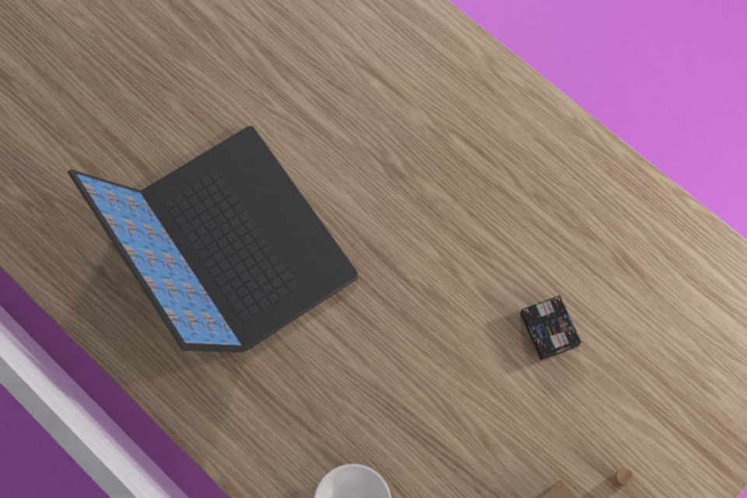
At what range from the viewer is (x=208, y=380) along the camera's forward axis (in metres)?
1.76

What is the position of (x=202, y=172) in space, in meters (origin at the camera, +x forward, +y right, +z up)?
(1.872, -0.302, 0.136)

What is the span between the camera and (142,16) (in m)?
1.99

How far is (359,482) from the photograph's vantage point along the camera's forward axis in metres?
1.70

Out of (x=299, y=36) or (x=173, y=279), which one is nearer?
(x=173, y=279)

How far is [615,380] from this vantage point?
1.76 meters

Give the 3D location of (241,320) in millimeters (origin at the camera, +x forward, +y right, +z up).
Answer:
(1783, -222, -120)

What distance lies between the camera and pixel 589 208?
6.126ft

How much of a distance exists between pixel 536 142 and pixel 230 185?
0.55 metres

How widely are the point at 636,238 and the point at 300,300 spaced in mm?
596

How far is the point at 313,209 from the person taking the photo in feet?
6.11

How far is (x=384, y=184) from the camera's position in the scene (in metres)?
1.88

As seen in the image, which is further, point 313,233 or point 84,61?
point 84,61

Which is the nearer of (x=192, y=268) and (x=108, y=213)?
(x=108, y=213)

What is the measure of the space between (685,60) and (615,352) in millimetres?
1158

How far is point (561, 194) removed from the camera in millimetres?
1876

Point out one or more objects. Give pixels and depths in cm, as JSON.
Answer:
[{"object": "laptop", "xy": [222, 245], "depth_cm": 182.6}, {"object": "cylinder", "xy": [621, 478], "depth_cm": 166.5}]

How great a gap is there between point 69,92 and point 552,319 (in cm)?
95.9
